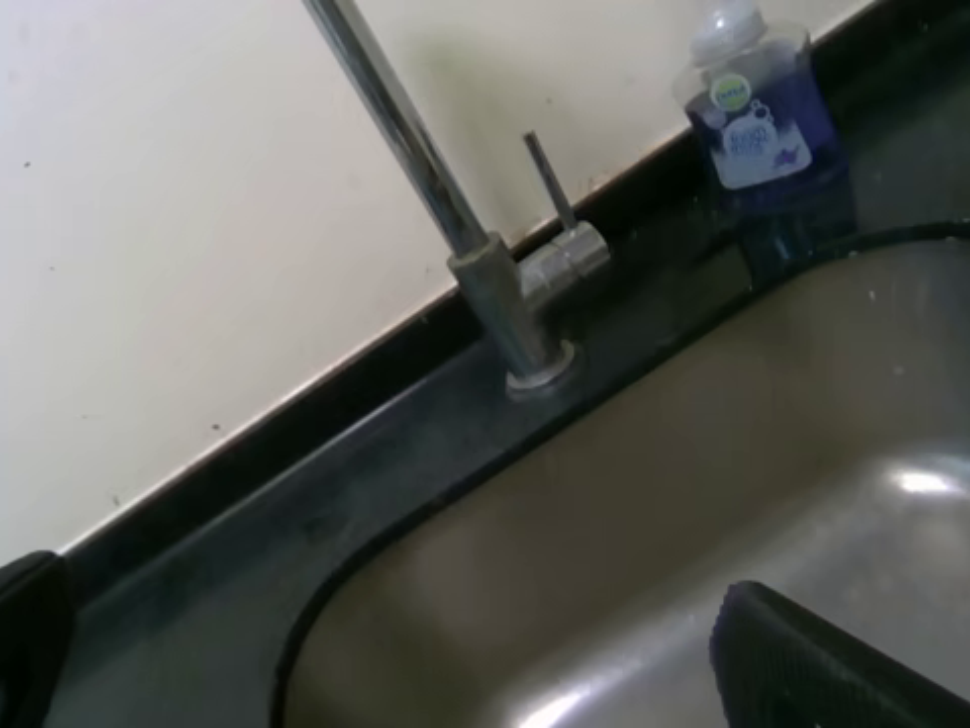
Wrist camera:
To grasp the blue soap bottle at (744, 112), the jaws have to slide right.
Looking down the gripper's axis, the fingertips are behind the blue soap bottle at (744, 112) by 0.373 m.
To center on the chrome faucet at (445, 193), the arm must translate right.
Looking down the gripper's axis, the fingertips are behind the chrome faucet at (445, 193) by 0.308 m.
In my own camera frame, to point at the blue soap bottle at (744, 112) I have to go up.
